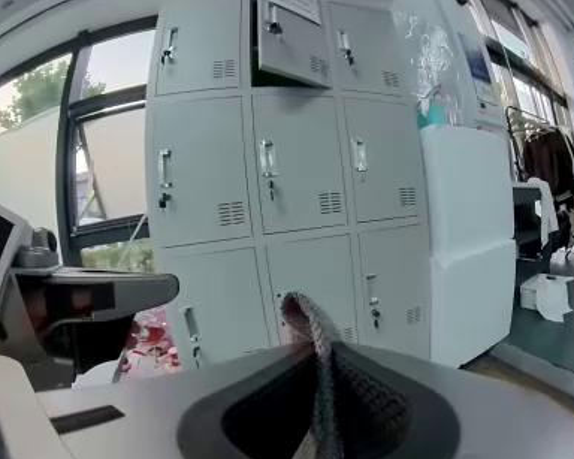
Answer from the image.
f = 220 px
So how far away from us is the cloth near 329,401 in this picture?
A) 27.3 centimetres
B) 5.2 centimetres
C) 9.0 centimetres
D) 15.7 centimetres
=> C
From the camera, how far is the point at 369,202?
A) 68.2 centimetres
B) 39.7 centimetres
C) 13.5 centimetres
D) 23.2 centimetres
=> A
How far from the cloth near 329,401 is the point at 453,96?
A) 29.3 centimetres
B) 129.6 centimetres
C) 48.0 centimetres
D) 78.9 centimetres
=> B
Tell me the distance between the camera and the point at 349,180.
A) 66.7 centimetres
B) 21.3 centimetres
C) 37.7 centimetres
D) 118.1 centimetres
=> A
